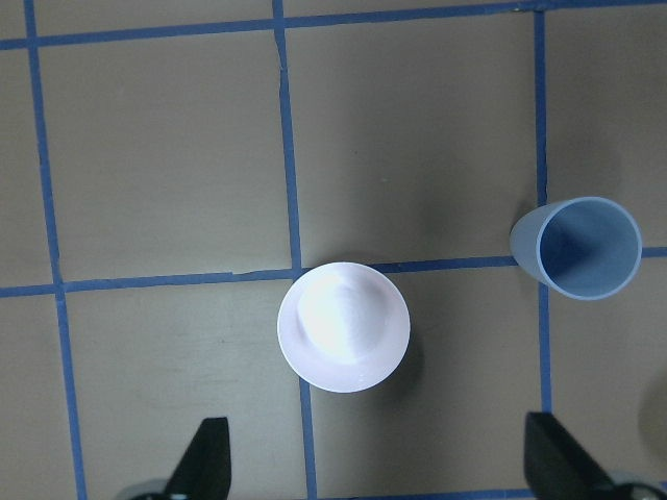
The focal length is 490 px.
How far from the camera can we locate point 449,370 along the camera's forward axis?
0.476m

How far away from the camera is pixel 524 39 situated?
440mm

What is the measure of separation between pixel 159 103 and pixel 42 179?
0.137m

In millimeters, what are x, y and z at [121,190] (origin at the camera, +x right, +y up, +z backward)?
(-211, 56, -466)

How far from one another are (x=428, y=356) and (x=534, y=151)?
0.715 feet

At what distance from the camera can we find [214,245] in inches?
18.52

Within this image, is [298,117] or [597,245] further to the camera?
[298,117]

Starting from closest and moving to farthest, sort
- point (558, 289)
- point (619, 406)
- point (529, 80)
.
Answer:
point (558, 289)
point (529, 80)
point (619, 406)

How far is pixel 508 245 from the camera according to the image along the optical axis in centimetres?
46.4

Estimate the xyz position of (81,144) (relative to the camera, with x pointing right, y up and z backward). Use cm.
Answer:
(-24.7, 9.9, -46.2)

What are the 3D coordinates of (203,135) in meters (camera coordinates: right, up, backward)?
(-0.130, 0.106, -0.458)

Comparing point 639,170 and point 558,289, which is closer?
point 558,289

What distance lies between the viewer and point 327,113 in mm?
453

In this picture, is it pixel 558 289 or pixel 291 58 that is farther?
pixel 291 58

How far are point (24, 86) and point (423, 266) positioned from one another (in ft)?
1.353

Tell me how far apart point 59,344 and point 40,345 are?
20 mm

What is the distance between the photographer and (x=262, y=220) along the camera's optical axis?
0.466 m

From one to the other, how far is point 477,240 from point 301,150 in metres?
0.187

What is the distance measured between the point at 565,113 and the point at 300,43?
0.251m

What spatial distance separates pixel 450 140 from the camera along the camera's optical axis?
45.3cm

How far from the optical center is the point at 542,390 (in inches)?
18.78

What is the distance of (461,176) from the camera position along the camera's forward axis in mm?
457

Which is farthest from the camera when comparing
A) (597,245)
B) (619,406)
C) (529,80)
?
(619,406)
